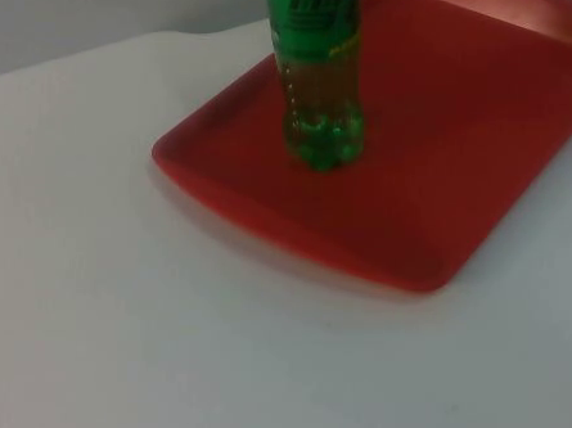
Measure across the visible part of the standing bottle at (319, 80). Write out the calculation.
Actual size ≈ 5.4 cm
Edges: (281, 81), (358, 79)
Size in pixels = sqrt((358 - 281)^2 + (81 - 79)^2) = 77 px
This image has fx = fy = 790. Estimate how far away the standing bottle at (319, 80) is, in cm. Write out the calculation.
Depth = focal length * actual size / size in pixels = 790 * 5.4 / 77 = 55.4 cm
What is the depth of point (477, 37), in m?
0.710
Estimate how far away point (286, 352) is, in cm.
49.0
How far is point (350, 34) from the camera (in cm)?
51.8
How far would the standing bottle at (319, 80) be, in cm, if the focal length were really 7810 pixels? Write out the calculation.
Depth = focal length * actual size / size in pixels = 7810 * 5.4 / 77 = 547.7 cm
